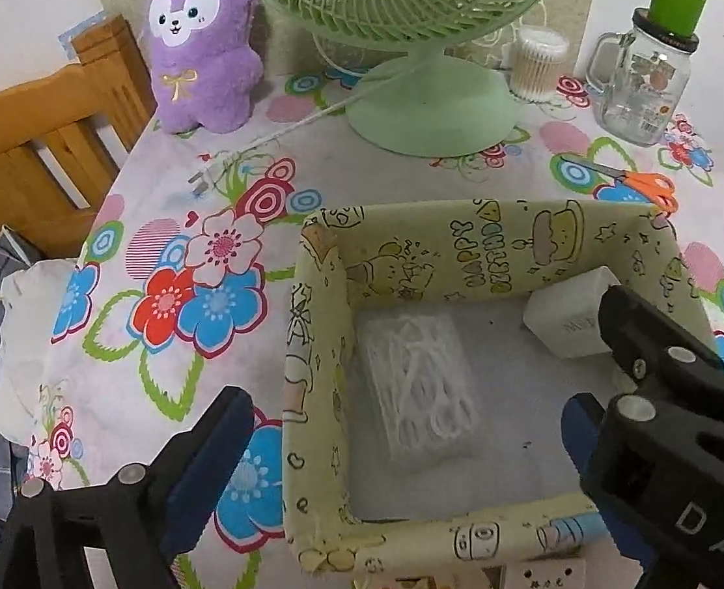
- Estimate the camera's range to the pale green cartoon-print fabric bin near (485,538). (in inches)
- Around 4.5 in.
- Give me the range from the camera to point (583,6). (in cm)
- Around 32.6 cm.
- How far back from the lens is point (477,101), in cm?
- Around 34.8 cm.
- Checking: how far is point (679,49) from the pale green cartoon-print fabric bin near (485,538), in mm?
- Around 408 mm.
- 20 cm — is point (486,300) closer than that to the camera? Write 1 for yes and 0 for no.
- 0
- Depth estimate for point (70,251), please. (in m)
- Around 0.689 m.
